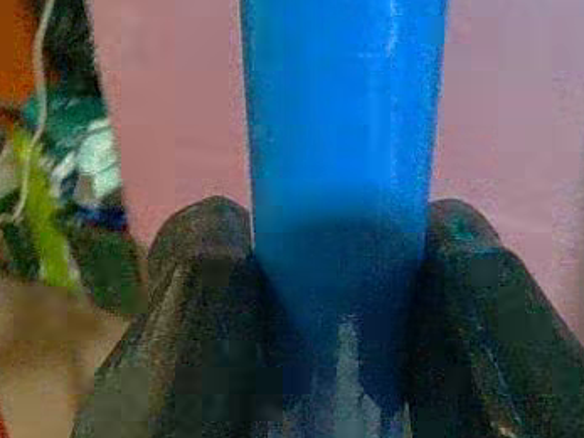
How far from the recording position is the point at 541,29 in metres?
0.41

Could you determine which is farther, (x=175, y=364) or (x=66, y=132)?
(x=66, y=132)

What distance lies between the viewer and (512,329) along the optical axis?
6.8 centimetres

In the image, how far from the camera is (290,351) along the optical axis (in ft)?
0.27

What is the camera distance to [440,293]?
3.01 inches

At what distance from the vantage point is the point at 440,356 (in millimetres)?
75

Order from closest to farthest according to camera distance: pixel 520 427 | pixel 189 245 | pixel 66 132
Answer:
1. pixel 520 427
2. pixel 189 245
3. pixel 66 132

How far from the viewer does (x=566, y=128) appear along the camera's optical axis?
1.399ft

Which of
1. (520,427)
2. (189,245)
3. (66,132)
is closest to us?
(520,427)

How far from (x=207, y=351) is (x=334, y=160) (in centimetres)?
2.3

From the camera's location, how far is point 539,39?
409 millimetres

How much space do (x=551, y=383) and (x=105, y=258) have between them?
113.7 cm

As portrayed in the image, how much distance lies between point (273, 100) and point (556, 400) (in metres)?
0.04

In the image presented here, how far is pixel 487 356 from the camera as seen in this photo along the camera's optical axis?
6.5 cm

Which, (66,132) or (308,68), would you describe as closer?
(308,68)

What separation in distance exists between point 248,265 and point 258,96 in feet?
0.06

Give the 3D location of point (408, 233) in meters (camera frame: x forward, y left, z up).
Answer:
(0.077, -0.013, -0.001)

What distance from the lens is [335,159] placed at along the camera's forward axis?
0.07m

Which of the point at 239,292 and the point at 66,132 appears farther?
the point at 66,132

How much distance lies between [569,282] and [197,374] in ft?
1.51

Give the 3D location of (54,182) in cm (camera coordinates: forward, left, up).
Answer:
(114.9, 41.0, 6.5)

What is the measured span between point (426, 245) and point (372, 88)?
2.4cm

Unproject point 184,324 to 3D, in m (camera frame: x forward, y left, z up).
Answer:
(0.068, 0.011, -0.010)
